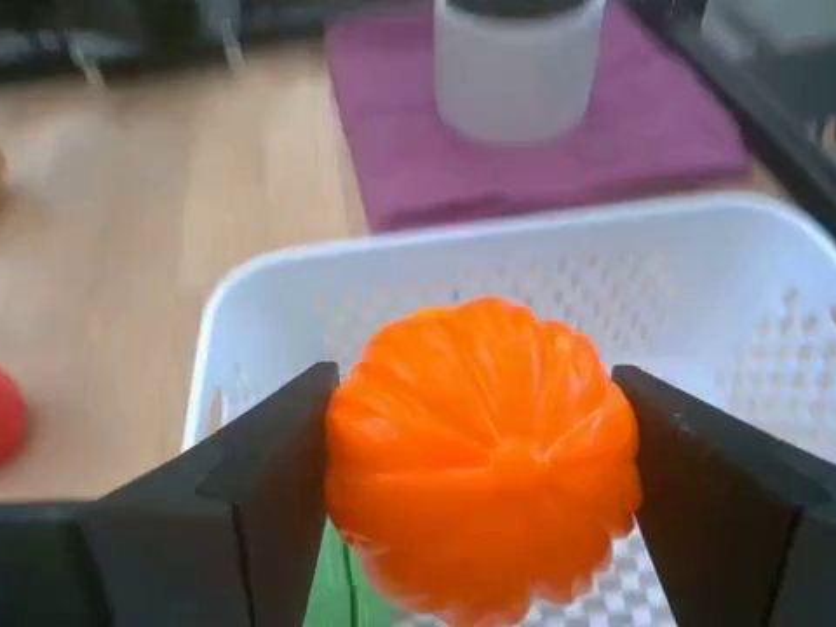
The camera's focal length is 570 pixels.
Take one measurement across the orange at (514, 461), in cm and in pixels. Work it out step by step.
Actual size ≈ 4.8 cm
Endpoints: (330, 461), (634, 461)
Size in the image = 634 - 330 = 304 px
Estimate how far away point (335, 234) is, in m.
0.317
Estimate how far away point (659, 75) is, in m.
0.365
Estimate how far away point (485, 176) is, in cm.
32.9
